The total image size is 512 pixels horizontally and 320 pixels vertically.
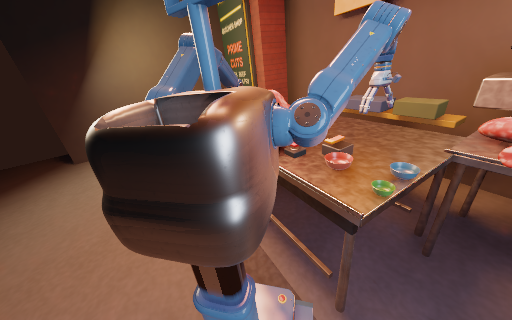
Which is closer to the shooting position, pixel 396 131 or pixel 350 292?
pixel 350 292

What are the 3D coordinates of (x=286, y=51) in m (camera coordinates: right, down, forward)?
(0.616, -2.190, 3.851)

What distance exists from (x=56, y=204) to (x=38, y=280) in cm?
150.8

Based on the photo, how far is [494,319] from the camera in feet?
3.578

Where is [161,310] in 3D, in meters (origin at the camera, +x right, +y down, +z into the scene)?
(-0.658, 1.048, 1.329)

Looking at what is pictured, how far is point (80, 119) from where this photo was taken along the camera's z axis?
3.887 metres

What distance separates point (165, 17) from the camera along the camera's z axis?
4.039 metres

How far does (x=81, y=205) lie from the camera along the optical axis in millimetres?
2635

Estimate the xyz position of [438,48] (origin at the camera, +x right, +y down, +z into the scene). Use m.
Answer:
(1.896, -1.158, 1.982)

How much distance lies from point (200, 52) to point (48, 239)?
2.955 metres

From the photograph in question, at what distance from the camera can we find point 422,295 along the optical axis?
4.051 feet

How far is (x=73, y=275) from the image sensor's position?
5.440 feet

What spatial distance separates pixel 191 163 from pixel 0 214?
169.38 inches

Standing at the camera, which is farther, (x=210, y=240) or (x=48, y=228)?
(x=48, y=228)

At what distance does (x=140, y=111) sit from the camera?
14.81 inches

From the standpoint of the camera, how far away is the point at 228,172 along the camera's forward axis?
0.257 metres

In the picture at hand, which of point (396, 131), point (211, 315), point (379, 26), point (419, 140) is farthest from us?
point (396, 131)

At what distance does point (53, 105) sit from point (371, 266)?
5518 mm

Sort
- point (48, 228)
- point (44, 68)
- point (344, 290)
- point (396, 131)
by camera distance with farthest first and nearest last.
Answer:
point (44, 68)
point (48, 228)
point (396, 131)
point (344, 290)

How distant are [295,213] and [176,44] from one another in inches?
176.17

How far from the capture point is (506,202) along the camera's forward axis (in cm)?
184.3

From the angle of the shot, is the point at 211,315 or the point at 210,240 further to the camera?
the point at 211,315

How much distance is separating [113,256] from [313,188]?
199.0 cm
